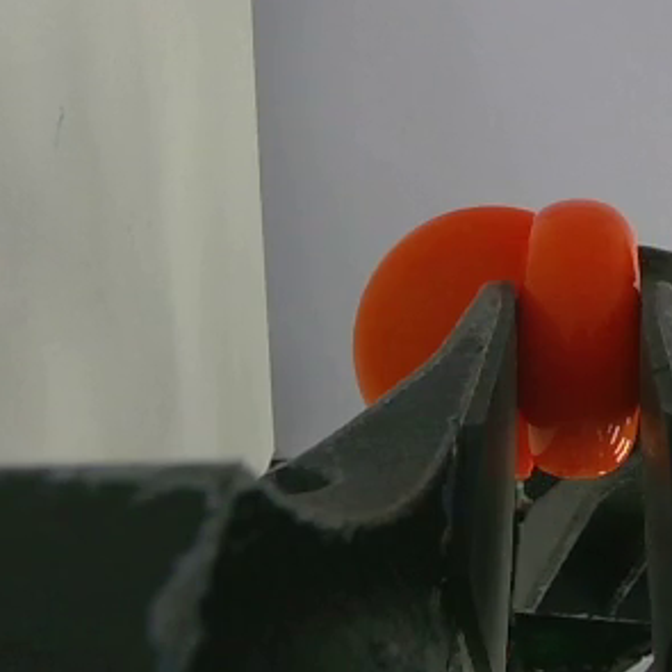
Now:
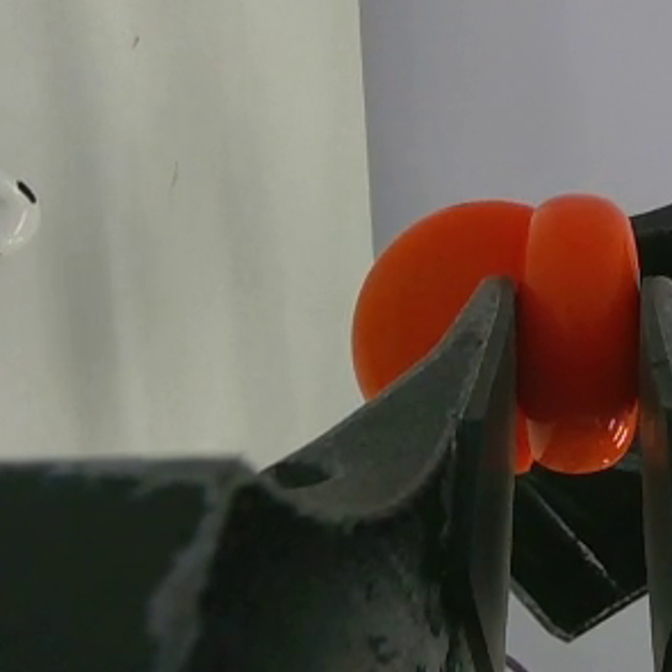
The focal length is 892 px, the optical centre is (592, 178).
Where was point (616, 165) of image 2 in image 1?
[515, 102]
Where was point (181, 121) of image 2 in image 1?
[66, 61]
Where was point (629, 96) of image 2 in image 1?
[532, 33]
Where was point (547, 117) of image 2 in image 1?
[446, 50]
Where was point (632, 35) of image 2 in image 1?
out of view
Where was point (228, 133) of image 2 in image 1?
[116, 70]
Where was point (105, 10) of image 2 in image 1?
out of view
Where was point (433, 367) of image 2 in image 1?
on the gripper
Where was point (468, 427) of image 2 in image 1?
on the gripper
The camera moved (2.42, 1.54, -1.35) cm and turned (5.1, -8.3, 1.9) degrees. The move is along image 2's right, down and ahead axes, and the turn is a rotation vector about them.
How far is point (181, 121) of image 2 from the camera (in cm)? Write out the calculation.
Match in image 1: (66, 61)
Lens distortion: too large to triangulate
Depth by eye ≈ 35.9 cm
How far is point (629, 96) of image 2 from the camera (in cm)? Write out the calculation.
Match in image 1: (532, 33)
Lens distortion: small
With the camera's turn undone = (532, 33) rotated by (-5.1, 8.3, -1.9) degrees = (658, 114)
Shift in x = 658 - 629 = 29 px
Pixels from centre = 658 - 592 = 66 px
Depth = (focal length * move right - pixels from centre * move ahead) / shift = (892 * 2.42 - 66 * (-1.35)) / 29 = (2158.64 - (-89.1)) / 29 = 2247.74 / 29 = 77.5 cm
